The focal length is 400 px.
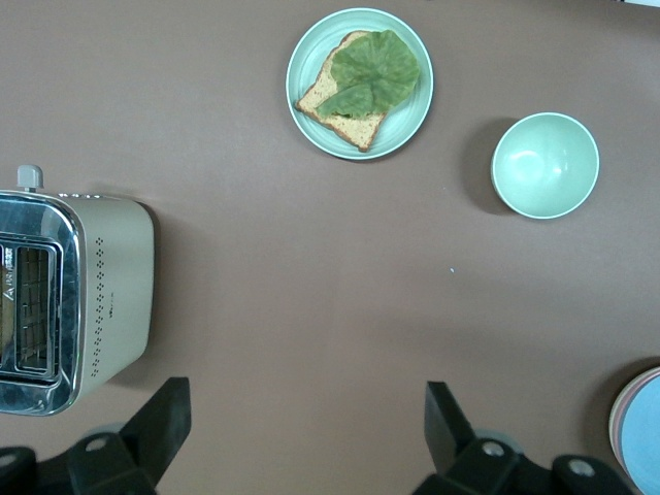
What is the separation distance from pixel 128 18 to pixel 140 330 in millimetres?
449

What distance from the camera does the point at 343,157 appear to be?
55.6 cm

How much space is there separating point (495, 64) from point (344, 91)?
0.708ft

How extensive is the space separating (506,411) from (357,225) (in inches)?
14.23

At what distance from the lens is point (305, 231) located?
587 mm

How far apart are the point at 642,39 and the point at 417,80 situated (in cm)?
30.8

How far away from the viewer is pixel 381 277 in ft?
1.93

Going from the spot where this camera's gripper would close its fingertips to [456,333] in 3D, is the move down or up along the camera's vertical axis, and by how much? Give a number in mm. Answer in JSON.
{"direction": "down", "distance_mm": 59}

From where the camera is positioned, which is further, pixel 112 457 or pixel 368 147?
pixel 368 147

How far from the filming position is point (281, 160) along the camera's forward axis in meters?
0.58

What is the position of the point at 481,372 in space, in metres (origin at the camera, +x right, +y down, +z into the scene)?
(0.221, 0.181, 0.595)

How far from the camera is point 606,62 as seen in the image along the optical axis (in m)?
0.54

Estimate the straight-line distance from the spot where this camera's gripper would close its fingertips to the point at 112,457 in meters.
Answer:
0.08

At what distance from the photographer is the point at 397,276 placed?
1.927ft

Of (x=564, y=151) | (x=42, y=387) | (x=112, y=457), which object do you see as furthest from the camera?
(x=564, y=151)

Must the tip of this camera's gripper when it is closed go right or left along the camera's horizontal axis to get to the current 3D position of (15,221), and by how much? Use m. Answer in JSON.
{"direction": "left", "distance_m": 0.329}

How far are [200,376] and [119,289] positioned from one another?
0.652 feet

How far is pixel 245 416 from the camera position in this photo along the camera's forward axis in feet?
2.04

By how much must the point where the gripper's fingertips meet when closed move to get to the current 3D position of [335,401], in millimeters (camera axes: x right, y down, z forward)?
(14, 167, 447)

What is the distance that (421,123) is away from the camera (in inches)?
21.55

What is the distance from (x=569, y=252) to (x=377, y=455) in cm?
41.8

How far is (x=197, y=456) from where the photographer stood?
63.2 cm

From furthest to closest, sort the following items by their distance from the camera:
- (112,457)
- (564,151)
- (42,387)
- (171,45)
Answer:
(171,45), (564,151), (42,387), (112,457)

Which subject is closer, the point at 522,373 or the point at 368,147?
the point at 368,147

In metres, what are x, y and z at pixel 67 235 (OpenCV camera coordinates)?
(-0.284, -0.017, 0.424)

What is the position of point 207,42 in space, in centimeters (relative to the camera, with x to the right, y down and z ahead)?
(-17.9, -29.9, 56.6)
